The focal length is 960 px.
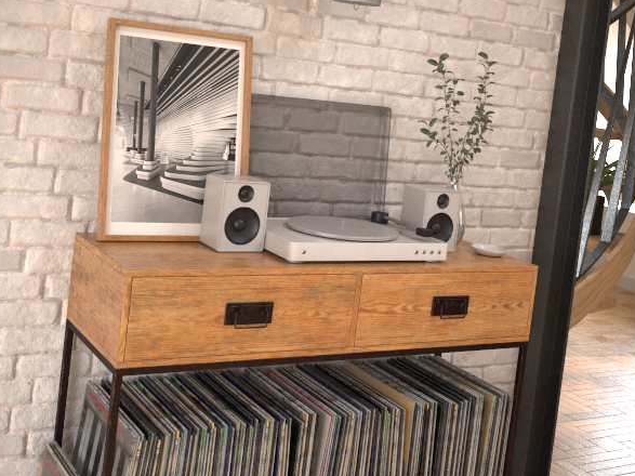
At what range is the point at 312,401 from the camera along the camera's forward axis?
273 centimetres

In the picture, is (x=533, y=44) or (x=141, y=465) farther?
(x=533, y=44)

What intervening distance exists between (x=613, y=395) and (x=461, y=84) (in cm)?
243

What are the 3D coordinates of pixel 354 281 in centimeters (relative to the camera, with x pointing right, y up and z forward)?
(10, -11, 256)

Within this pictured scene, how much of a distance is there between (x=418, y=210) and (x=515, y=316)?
427 millimetres

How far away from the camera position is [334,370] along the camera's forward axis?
9.87 feet

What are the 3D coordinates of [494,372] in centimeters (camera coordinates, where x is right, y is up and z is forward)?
(64, -48, 349)

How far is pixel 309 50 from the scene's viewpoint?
113 inches

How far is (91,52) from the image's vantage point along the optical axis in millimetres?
2553

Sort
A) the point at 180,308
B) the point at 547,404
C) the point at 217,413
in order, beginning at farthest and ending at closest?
the point at 547,404
the point at 217,413
the point at 180,308

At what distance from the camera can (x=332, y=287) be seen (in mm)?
2526

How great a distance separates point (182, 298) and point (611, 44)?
675cm

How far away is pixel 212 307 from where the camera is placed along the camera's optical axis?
237 cm

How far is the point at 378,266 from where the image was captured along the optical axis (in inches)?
102

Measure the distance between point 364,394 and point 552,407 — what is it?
1.06 metres

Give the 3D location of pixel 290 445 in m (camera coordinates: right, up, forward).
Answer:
(-0.07, -0.54, 2.63)

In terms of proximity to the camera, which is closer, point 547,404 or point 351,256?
point 351,256

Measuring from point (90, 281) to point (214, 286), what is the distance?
342 mm

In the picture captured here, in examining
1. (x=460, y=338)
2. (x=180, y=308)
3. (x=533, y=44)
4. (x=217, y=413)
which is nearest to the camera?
(x=180, y=308)

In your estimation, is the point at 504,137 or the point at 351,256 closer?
the point at 351,256

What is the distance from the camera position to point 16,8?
2.44 metres

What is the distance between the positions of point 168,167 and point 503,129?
1257 millimetres

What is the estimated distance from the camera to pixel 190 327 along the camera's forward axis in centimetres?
235
